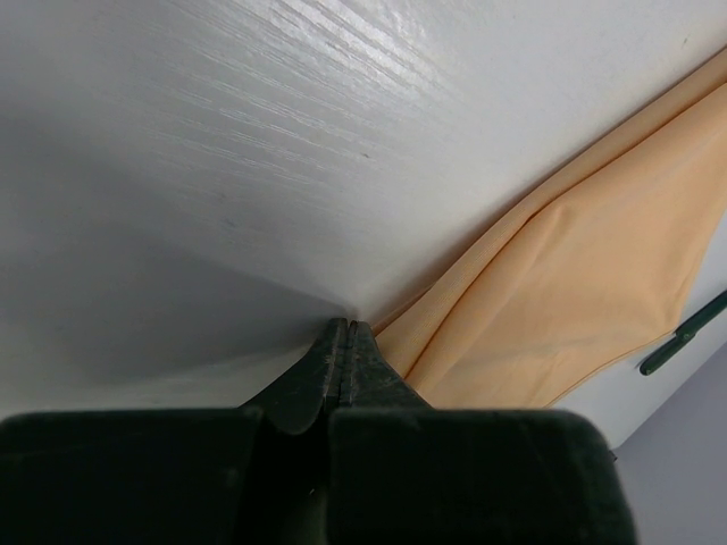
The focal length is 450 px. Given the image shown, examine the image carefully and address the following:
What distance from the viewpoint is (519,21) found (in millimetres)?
114

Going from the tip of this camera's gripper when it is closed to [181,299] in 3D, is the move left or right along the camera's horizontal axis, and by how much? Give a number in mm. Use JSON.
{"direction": "left", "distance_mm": 41}

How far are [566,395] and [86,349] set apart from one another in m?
0.354

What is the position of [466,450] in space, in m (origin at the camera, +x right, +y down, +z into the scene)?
(0.007, 0.012, 0.032)

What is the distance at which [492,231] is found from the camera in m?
0.160

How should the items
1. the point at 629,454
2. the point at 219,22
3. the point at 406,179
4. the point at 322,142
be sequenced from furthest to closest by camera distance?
the point at 629,454, the point at 406,179, the point at 322,142, the point at 219,22

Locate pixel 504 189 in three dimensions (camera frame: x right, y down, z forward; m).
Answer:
(0.048, -0.031, 0.153)

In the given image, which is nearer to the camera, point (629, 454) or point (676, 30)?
point (676, 30)

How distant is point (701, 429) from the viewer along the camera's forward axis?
0.726m

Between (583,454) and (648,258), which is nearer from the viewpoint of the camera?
(583,454)

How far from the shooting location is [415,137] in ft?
0.391

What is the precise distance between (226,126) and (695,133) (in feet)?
0.589

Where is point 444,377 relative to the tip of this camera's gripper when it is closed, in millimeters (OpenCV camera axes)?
(41, 28, 51)

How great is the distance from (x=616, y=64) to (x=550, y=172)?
1.53 inches

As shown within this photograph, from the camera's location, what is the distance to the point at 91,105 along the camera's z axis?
0.253ft

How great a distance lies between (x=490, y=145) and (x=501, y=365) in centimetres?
13.1

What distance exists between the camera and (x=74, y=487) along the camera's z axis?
0.031 meters

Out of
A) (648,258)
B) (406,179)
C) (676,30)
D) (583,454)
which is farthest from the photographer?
(648,258)

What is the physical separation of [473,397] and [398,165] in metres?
0.158

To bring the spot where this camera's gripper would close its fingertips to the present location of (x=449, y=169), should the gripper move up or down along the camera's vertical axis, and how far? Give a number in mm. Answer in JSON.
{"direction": "up", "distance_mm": 49}

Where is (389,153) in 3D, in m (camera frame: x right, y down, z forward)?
(0.006, -0.033, 0.118)

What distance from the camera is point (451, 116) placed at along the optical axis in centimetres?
12.1

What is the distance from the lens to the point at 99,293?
3.88 inches

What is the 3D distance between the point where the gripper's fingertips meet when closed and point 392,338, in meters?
0.020

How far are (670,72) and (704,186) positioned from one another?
94mm

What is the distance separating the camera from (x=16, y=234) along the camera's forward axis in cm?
8.3
